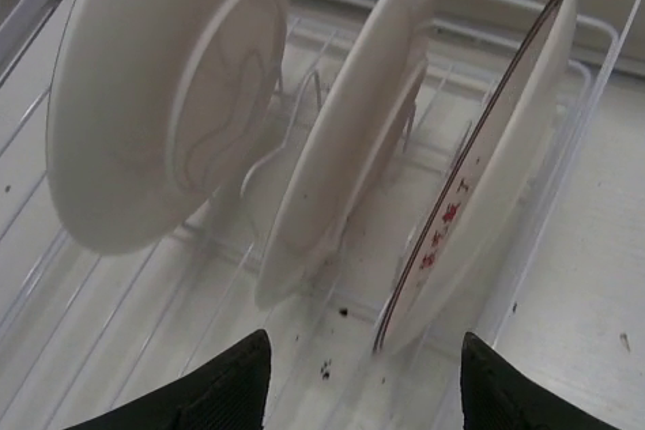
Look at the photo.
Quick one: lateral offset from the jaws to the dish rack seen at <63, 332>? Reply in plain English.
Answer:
207 mm left to line up with the dish rack.
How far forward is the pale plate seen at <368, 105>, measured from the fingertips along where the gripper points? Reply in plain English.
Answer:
104 mm ahead.
